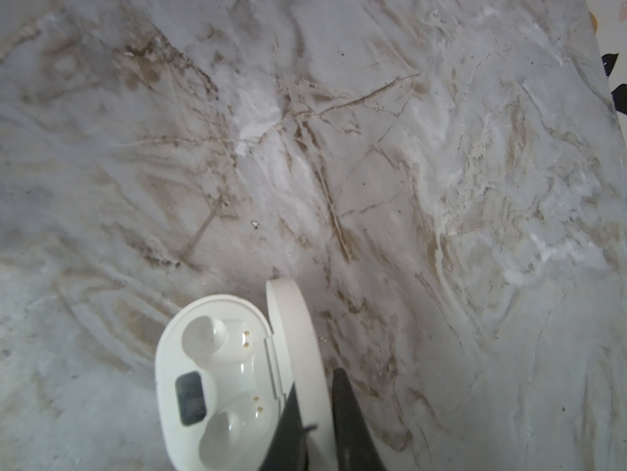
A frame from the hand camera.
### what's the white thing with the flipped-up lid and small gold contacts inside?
it looks like an open earbud charging case.

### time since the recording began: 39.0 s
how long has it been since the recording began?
it's been 39.0 s since the recording began.

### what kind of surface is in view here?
it's a grey marble-look surface with brown and white veins.

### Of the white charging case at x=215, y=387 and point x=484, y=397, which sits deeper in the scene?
point x=484, y=397

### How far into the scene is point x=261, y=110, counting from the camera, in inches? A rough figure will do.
~6 inches

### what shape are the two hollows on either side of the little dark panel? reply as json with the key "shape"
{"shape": "rounded"}

